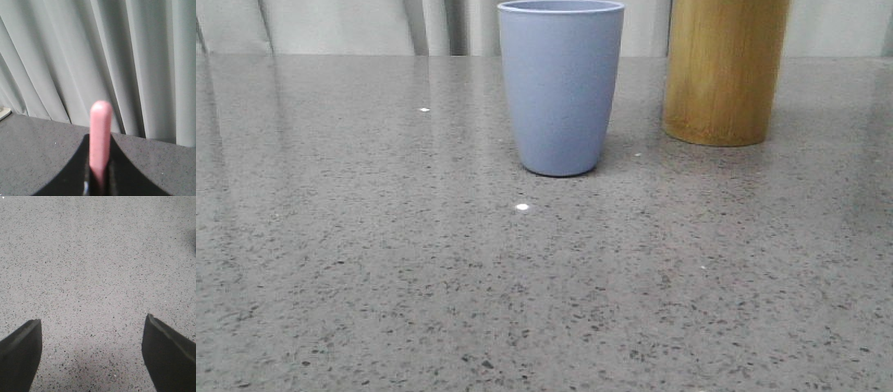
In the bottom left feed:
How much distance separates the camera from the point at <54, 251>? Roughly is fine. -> 34 centimetres
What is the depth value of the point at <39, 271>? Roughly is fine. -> 31 centimetres
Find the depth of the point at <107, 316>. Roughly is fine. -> 28 centimetres
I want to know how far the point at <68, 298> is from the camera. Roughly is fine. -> 29 centimetres
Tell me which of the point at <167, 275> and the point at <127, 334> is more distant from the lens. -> the point at <167, 275>
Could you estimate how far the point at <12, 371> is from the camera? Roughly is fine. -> 8 centimetres
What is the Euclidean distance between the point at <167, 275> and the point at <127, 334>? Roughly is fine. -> 12 centimetres
